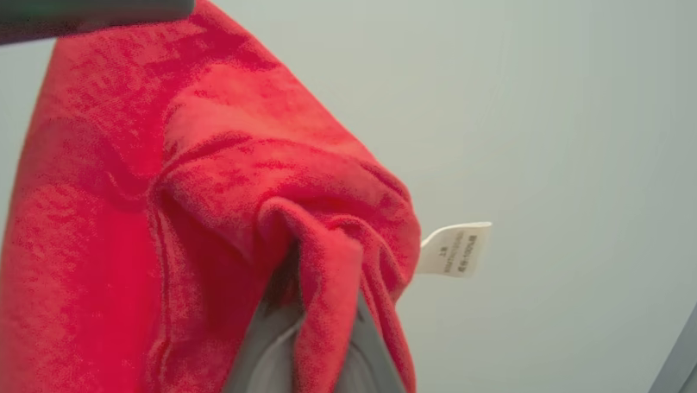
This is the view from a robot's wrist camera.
Distance of the point at (486, 139) from the lens, in inches? Round it. Just the number.
23

In terms of distance from the camera, does the point at (263, 71) exceed the point at (569, 91)? Return a boolean.
false

the depth at the point at (616, 197), in inches? Round it. Just the number.
22

Kindly provide the distance between the point at (499, 268) and the point at (587, 248). Measure in inches. Round it. Just the number.
4

How far does the camera sit from the point at (499, 268), in inches? Round it. Just the number.
25

how about the point at (393, 53), is it farther than 15 inches from the camera
Return a boolean.
true

Is the camera more than 50 inches away from the point at (587, 248)? Return a boolean.
false

